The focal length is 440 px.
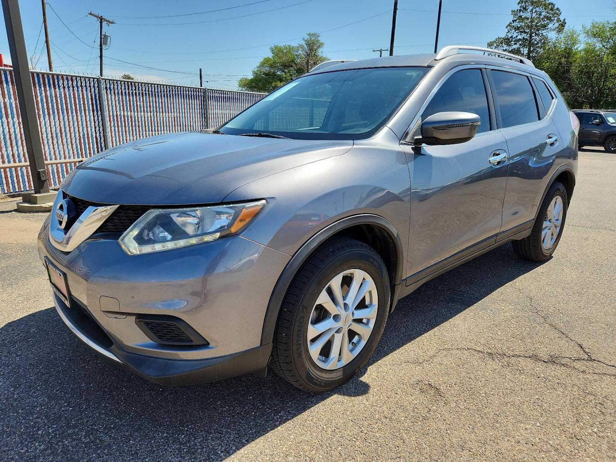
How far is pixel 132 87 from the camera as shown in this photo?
30.5ft

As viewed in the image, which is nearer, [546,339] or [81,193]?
[81,193]

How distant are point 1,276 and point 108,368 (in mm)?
2049

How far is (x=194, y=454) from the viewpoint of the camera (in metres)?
1.86

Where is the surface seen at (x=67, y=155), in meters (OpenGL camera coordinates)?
(-4.46, 1.40, -8.17)

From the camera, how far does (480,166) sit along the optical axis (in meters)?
2.89

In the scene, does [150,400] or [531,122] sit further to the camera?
[531,122]

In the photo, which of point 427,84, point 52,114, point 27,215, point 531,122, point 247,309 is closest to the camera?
point 247,309

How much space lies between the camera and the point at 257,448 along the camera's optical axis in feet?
6.25

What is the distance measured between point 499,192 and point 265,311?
2094mm

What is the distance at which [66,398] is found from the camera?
2189 mm

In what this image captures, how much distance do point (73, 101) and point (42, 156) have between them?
2302mm

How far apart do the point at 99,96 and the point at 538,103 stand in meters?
7.87

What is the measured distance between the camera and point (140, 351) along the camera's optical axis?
182cm

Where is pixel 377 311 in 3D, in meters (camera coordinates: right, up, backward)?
(0.38, -0.44, -2.38)

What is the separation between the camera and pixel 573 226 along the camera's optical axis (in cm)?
584

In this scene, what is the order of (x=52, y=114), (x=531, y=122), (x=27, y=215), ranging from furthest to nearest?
(x=52, y=114), (x=27, y=215), (x=531, y=122)

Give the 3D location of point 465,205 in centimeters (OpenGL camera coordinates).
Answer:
(100, 16, -280)

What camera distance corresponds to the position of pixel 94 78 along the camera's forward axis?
332 inches

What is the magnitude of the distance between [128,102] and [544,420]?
30.9 ft

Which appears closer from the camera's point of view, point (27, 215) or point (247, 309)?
point (247, 309)

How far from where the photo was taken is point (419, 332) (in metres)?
2.93

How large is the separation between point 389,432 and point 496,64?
2813mm
